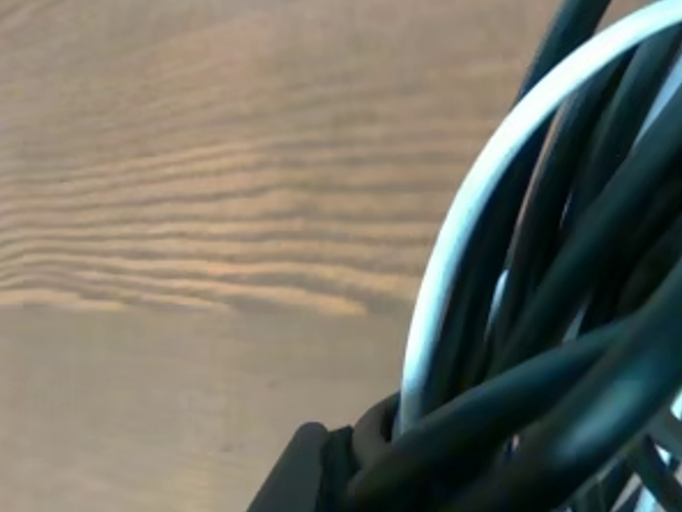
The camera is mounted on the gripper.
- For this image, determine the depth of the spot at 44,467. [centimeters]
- 44.6 centimeters, roughly.
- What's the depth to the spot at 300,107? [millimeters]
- Its depth is about 336 millimeters.
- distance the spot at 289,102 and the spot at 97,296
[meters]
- 0.166 meters or so.
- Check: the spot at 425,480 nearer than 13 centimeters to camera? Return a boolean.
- true
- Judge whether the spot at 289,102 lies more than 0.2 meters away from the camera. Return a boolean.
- true
